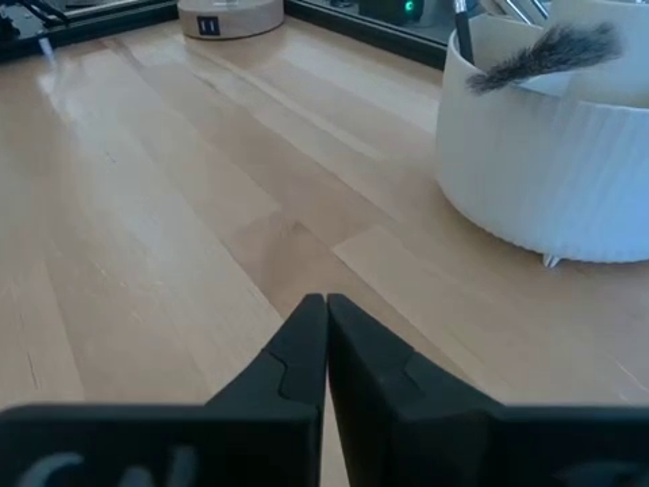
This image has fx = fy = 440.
Tell me how far into the scene the spot at (502, 218) sits, measured from the camera. [centimetres] Format: JSON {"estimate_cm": 20.0}
Please give distance of the spot at (184, 33) from the spot at (495, 261). [centimetres] Format: JSON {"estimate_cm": 37.9}
which one is more distant the spot at (422, 374) or the spot at (586, 398)
Format: JSON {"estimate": "spot at (586, 398)"}
What depth would a depth sensor at the camera report for the spot at (184, 33)? [centimetres] Format: JSON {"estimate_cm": 42.9}
How far is the spot at (482, 269) from me, looking through this camera? [centimetres] Format: JSON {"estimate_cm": 20.8}
how far away is the spot at (365, 252) from the camera in this shot
[centimetres] Format: JSON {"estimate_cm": 21.4}
Estimate the distance from the camera to the spot at (495, 261). [centimetres] Format: JSON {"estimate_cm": 21.2}
Work out how far the spot at (586, 398) is from the spot at (482, 269). [centimetres] Format: JSON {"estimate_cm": 6.6}
